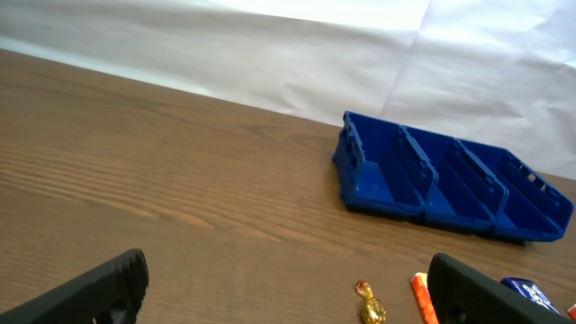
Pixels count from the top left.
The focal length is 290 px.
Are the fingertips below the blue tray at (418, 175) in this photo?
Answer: Yes.
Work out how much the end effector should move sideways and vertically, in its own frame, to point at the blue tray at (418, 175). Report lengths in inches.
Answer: You'd move 6.5 inches to the right and 4.5 inches down.
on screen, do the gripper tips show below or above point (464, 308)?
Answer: The gripper tips appear above point (464, 308) in the image.
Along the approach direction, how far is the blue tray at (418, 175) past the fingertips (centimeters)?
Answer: Roughly 27.9 centimeters.
